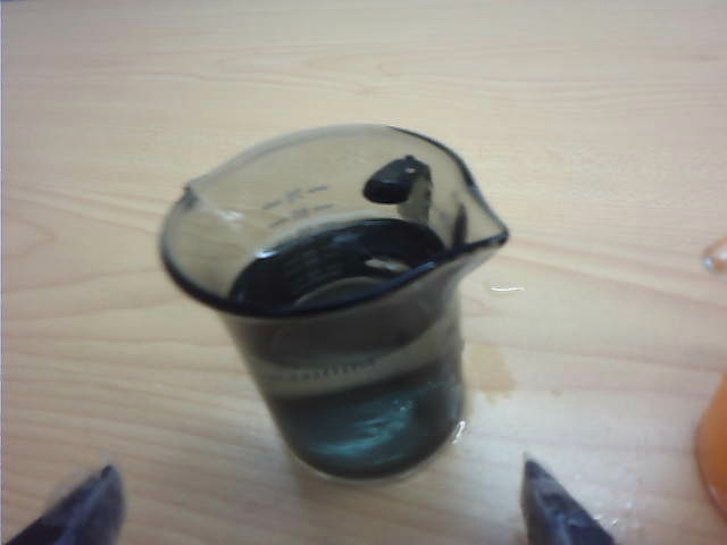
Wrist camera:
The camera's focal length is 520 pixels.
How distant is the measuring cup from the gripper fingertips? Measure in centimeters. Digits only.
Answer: 5.5
